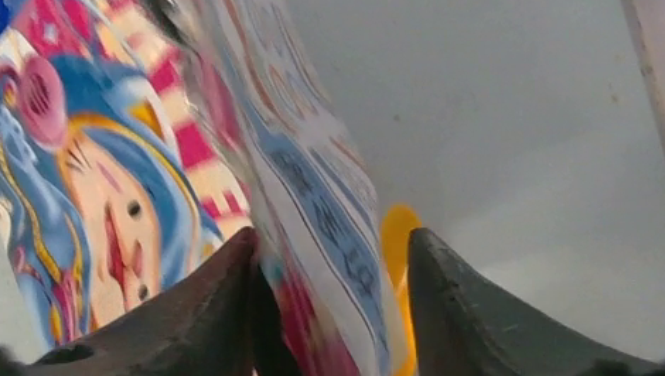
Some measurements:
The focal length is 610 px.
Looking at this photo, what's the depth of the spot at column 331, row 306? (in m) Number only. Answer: 0.14
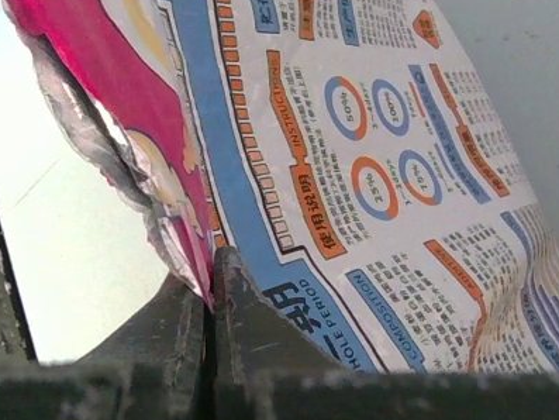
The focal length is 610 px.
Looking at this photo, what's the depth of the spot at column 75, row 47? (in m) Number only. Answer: 0.11
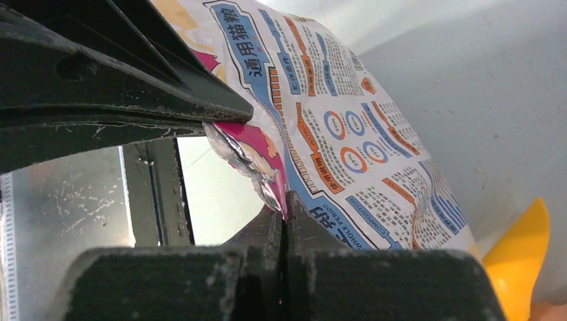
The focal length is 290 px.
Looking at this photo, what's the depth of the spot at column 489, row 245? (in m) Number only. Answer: 0.34
